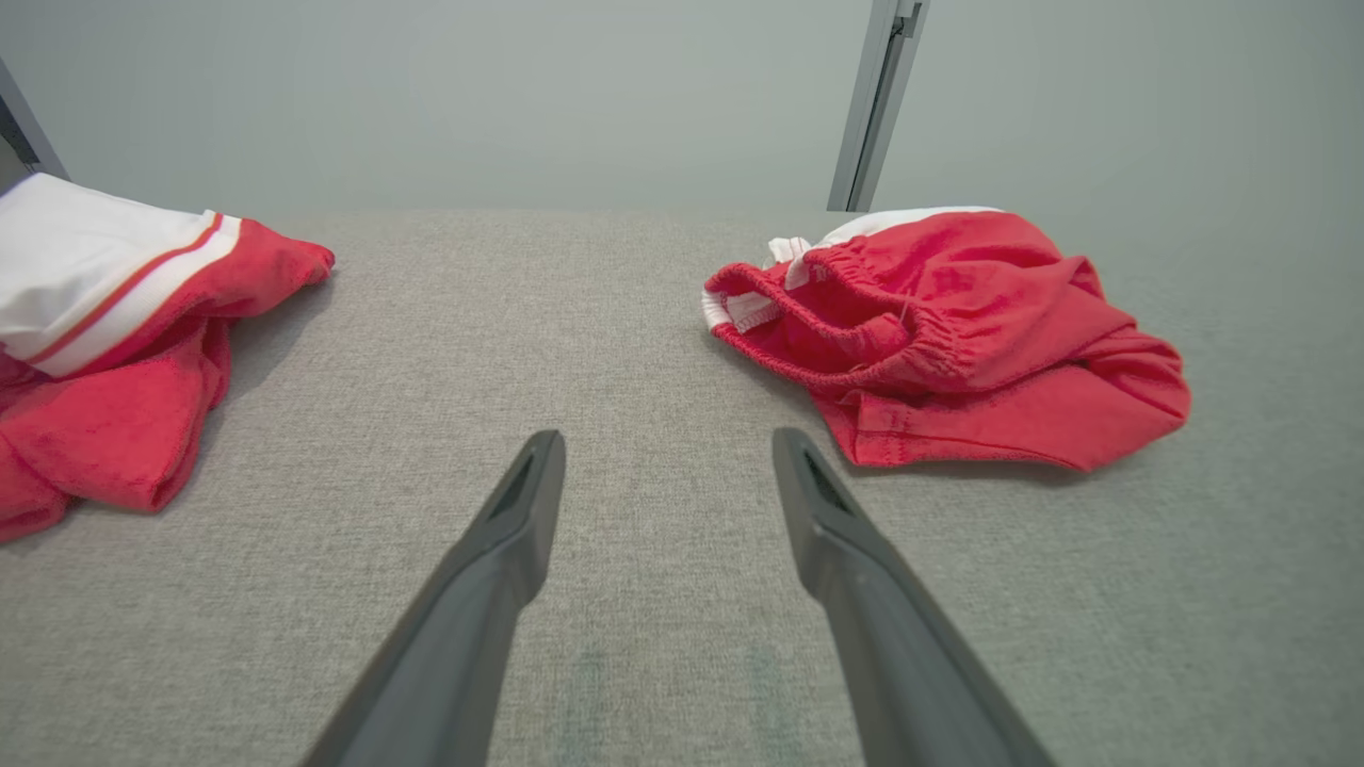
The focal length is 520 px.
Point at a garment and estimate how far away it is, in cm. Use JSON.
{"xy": [959, 347], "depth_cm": 17.6}
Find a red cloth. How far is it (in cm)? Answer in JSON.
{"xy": [134, 454], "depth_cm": 16.2}
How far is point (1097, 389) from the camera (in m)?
0.19
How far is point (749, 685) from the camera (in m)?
0.14
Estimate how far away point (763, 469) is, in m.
0.19
